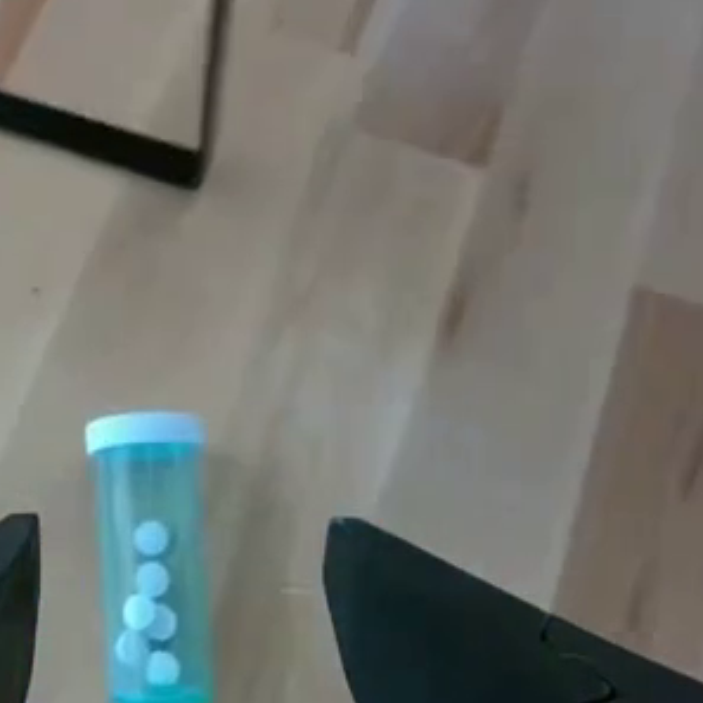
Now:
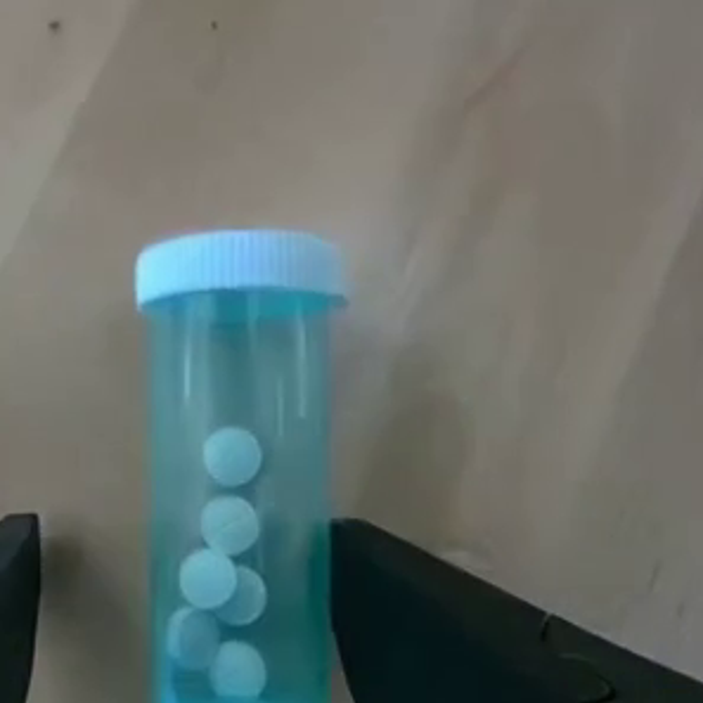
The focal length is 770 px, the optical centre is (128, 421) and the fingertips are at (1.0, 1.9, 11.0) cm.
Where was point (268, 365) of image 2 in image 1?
[163, 487]
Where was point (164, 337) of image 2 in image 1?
[103, 472]
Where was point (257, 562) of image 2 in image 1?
[169, 601]
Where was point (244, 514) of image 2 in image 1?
[160, 572]
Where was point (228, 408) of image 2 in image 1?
[145, 511]
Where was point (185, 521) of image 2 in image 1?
[125, 579]
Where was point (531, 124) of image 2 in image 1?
[320, 330]
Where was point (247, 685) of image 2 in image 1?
[167, 675]
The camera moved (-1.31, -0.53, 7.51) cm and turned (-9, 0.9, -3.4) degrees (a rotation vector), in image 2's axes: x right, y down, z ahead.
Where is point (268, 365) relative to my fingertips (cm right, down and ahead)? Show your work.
Match in image 1: (163, 487)
Lens distortion: small
Corrected for the turn = (163, 487) rotated by (9, -0.9, 3.4) degrees = (150, 367)
Shift in x = 150 - 268 = -118 px
Pixels from centre = 150 - 128 = 22 px
Depth = (focal length · move right - pixels from centre · move ahead) / shift = (770 · (-1.31) - 22 · 7.51) / (-118) = (-1008.7 - 165.22) / (-118) = -1173.92 / (-118) = 9.9 cm
Right of the camera = (x - centre x) · depth / focal length = (268 - 128) · 9.9 / 770 = 1.8 cm
Down from the camera = (y - centre y) · depth / focal length = (365 - 421) · 9.9 / 770 = -0.7 cm
Offset = (right, down, depth) - fingertips = (1.8, -0.7, 9.9) - (1.0, 1.9, 11.0) = (0.8, -2.6, -1.1) cm
Would the fingertips close on that exact spot? no
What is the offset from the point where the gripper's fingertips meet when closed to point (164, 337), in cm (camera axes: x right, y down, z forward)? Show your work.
Match in image 1: (103, 472)
Lens distortion: small
Corrected for the turn = (103, 472) rotated by (9, -0.9, 3.4) degrees = (91, 349)
Shift in x = 91 - 164 = -73 px
Pixels from centre = 91 - 128 = -37 px
Depth = (focal length · move right - pixels from centre · move ahead) / shift = (770 · (-1.31) - (-37) · 7.51) / (-73) = (-1008.7 - (-277.87)) / (-73) = -730.83 / (-73) = 10.0 cm
Right of the camera = (x - centre x) · depth / focal length = (164 - 128) · 10.0 / 770 = 0.5 cm
Down from the camera = (y - centre y) · depth / focal length = (337 - 421) · 10.0 / 770 = -1.1 cm
Offset = (right, down, depth) - fingertips = (0.5, -1.1, 10.0) - (1.0, 1.9, 11.0) = (-0.5, -3.0, -1.0) cm
Would the fingertips close on that exact spot? no
